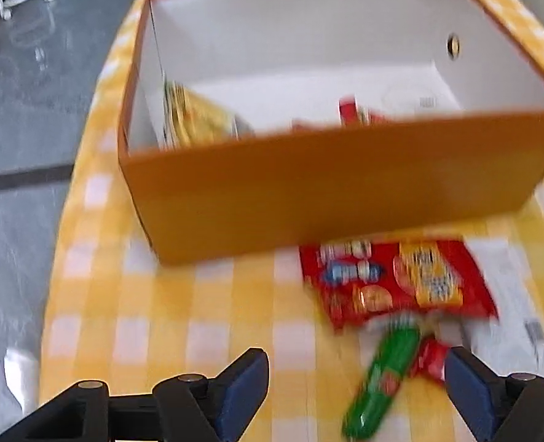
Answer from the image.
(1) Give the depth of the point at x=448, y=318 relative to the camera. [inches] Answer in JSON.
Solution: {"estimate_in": 11.5}
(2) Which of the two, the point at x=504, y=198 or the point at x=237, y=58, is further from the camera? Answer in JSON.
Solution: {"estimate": "point at x=237, y=58"}
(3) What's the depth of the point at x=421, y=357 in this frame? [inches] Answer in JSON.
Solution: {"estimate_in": 10.6}
